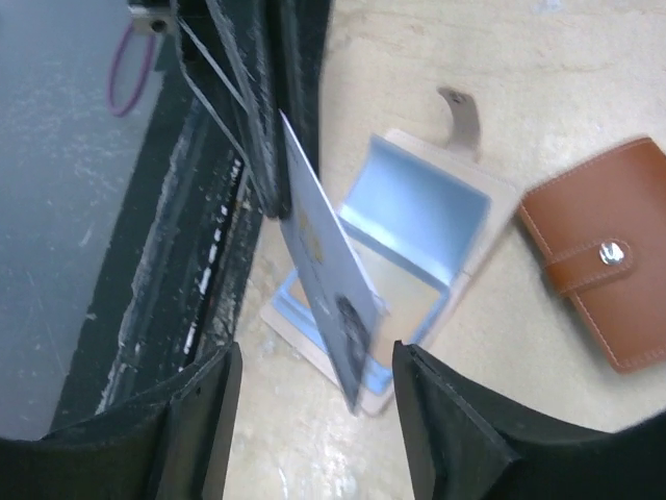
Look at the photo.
<question>Distance of the point at (165, 25) from the lens? Tell me briefly.</question>
<answer>The distance between the lens and the point at (165, 25) is 0.176 m.</answer>
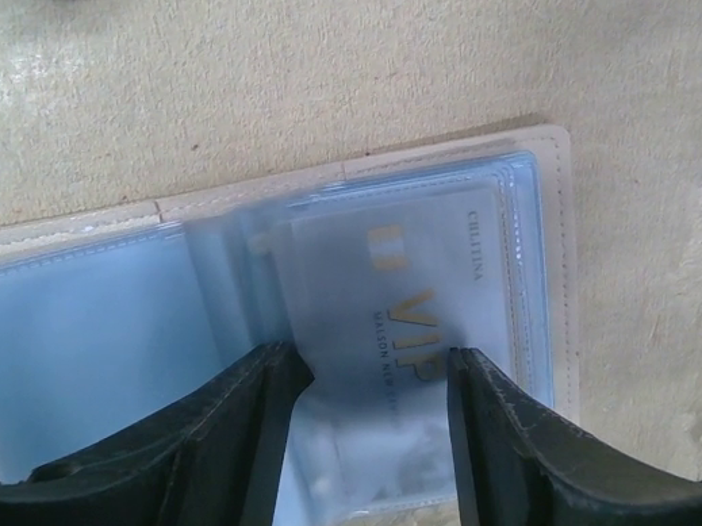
<question>Distance of the point at (494, 114) from the lens? Tell me briefly.</question>
<answer>The distance between the lens and the point at (494, 114) is 0.145 m.</answer>
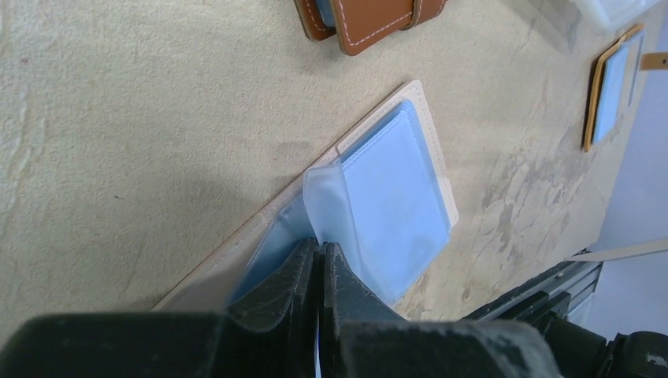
<question>Distance of the point at (486, 198) from the lens? Tell me briefly.</question>
<answer>The distance between the lens and the point at (486, 198) is 0.260 m.</answer>
